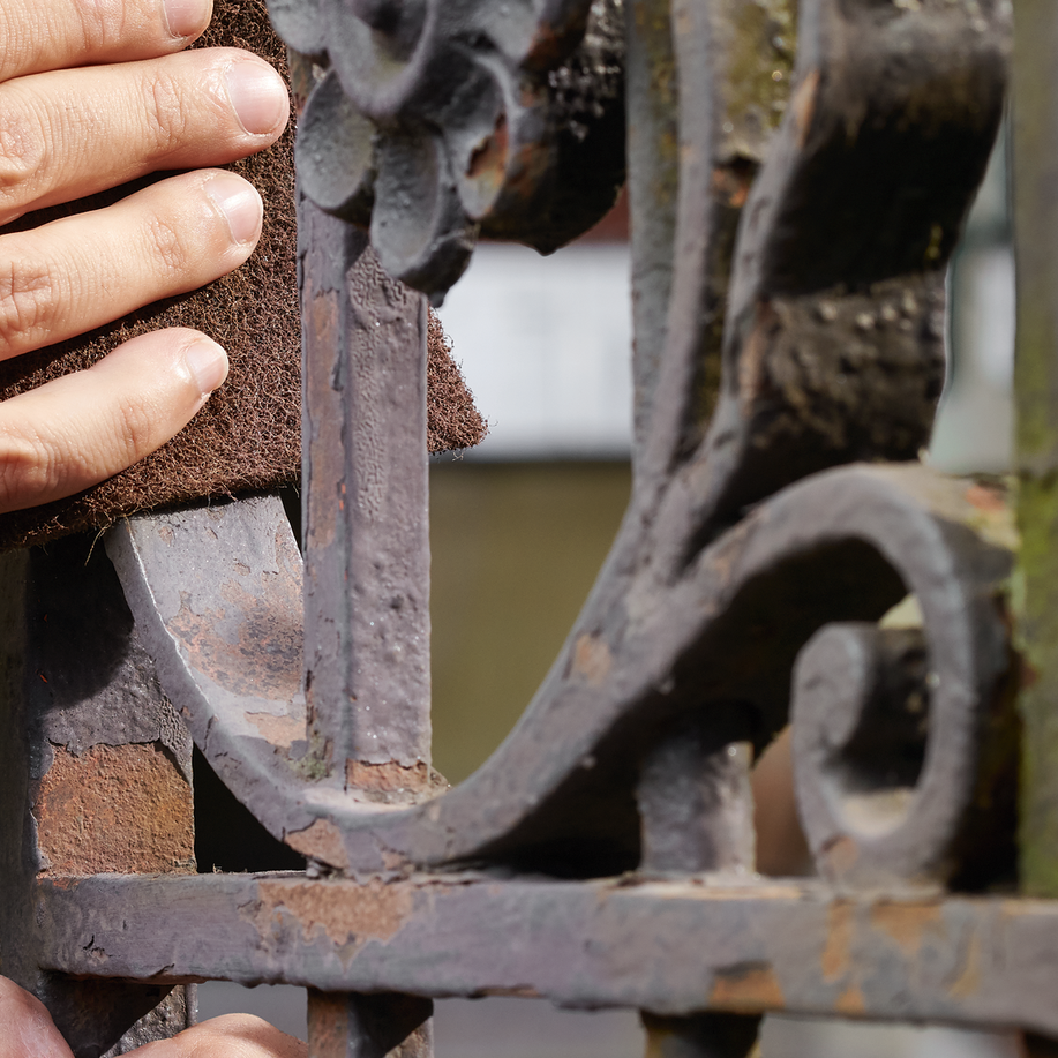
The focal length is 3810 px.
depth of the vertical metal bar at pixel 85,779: 680 millimeters
